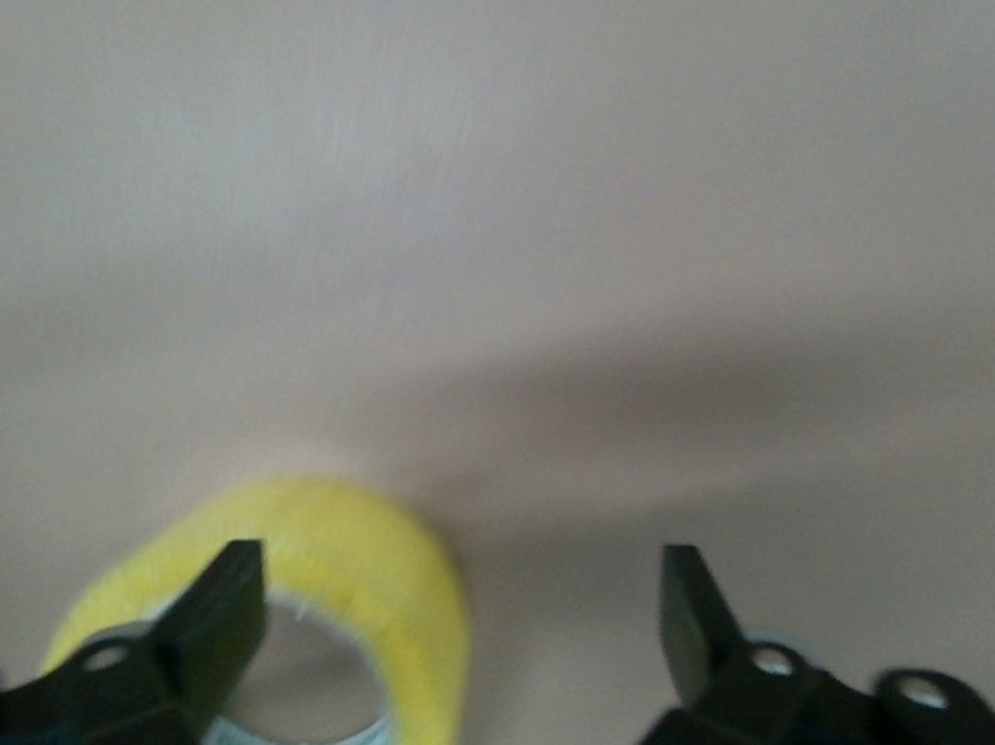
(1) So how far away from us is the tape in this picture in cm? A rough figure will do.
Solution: 20 centimetres
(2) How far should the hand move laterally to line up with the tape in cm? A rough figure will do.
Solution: Left by 3 centimetres
